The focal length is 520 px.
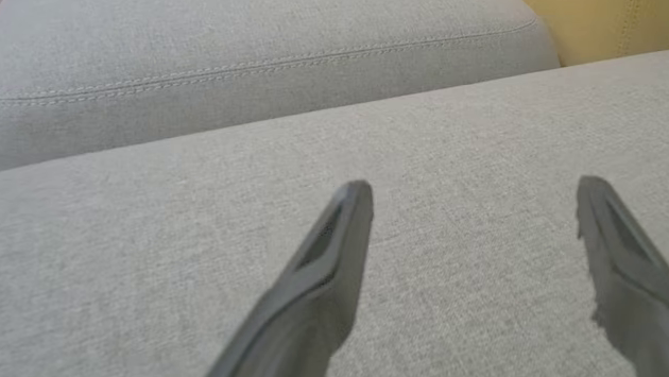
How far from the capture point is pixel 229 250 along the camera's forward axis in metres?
0.211

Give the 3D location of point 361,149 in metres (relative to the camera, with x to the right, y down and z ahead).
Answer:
(0.014, -0.020, 0.263)

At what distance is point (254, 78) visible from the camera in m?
0.462

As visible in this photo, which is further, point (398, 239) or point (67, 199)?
point (67, 199)

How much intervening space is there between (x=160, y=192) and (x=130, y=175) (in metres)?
0.027

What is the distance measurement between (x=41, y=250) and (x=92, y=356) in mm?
67

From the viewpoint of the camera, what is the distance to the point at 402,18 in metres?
0.500

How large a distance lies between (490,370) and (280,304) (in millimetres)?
96

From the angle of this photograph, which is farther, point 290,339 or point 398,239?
point 398,239

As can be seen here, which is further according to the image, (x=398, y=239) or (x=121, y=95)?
(x=121, y=95)

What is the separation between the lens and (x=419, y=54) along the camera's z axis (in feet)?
1.605

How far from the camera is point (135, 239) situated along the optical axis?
226mm

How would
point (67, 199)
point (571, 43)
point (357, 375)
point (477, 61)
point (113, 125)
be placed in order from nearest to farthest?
point (357, 375)
point (67, 199)
point (113, 125)
point (477, 61)
point (571, 43)

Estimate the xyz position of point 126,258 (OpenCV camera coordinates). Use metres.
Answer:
(-0.074, 0.025, 0.216)

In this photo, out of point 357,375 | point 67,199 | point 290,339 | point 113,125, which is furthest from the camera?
point 113,125

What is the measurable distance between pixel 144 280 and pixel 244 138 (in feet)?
0.358

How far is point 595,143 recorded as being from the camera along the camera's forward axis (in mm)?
242

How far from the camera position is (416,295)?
178mm

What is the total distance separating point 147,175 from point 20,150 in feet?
0.736

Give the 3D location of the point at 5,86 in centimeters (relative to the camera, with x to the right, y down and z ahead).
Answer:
(-24.3, -7.9, 45.2)

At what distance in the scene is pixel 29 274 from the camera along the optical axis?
8.54 inches

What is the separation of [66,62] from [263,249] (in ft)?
1.078

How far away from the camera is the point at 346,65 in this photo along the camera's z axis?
0.475 meters
